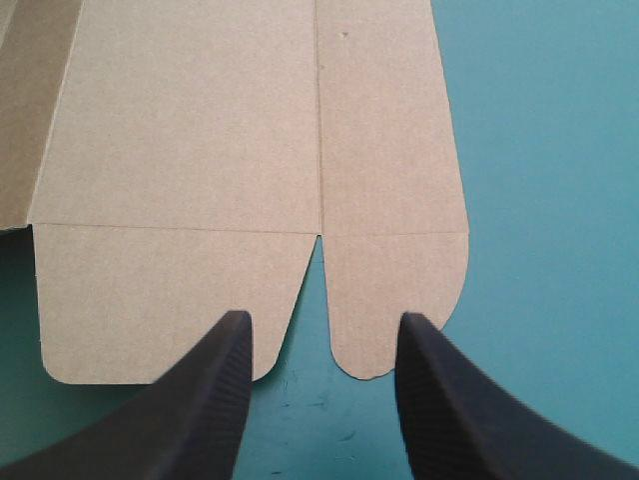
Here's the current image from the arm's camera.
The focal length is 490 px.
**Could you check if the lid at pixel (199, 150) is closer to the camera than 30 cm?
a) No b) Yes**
a) No

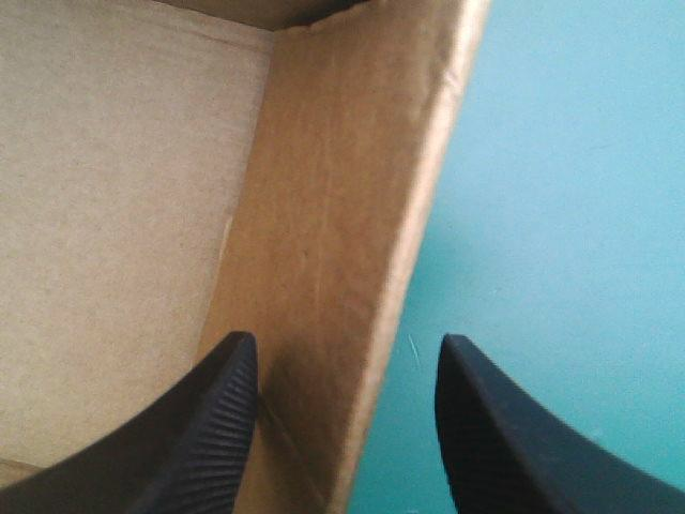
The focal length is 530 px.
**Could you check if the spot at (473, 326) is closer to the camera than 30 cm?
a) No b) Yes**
b) Yes

